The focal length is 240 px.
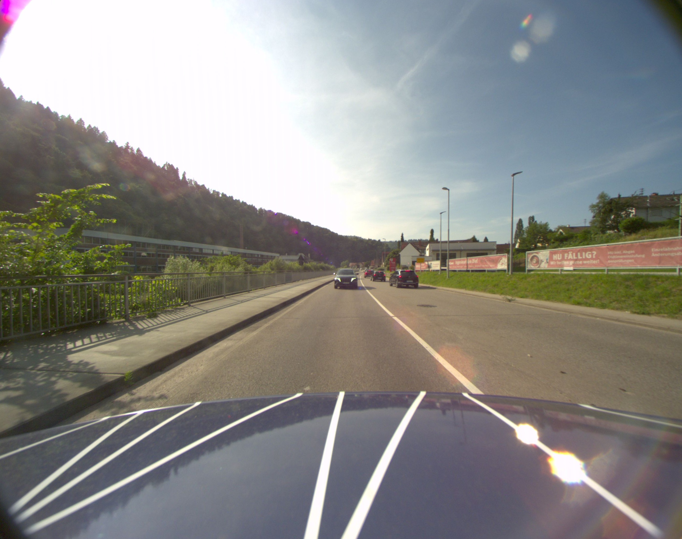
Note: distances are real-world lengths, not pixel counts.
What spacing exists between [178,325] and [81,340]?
1730mm

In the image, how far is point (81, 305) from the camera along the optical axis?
5.65 m

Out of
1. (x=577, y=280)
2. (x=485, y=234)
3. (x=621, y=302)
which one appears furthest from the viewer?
(x=485, y=234)

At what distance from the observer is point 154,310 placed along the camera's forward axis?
24.0ft

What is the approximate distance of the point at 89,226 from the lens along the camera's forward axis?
5215mm

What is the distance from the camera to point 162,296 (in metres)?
8.38

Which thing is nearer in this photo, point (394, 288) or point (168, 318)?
point (168, 318)

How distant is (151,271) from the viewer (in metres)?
63.1

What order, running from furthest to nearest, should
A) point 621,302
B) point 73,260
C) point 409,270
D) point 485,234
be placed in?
point 485,234, point 409,270, point 621,302, point 73,260

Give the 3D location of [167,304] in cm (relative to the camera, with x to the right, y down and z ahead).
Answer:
(-574, 106, 786)

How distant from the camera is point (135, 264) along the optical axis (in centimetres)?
5861

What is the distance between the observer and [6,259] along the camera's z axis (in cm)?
471

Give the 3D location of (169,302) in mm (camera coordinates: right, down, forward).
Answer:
(-5699, 996, 7908)

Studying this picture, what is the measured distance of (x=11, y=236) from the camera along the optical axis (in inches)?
192

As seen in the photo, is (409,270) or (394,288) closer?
(394,288)

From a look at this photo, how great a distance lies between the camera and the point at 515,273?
1279 cm

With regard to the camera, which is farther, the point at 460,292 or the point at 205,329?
the point at 460,292

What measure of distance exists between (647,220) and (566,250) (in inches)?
2324

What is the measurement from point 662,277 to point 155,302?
15.7m

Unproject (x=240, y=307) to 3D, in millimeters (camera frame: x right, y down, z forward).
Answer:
(-3933, 1361, 9201)

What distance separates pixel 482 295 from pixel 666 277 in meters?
4.85

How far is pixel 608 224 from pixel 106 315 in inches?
3046

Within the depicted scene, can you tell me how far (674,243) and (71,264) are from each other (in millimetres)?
18089
